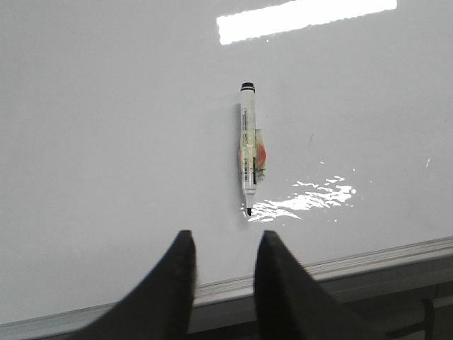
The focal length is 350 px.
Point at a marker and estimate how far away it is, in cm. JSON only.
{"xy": [248, 142], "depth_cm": 35.6}
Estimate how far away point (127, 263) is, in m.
0.353
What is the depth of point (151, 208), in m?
0.364
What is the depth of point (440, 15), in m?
0.411
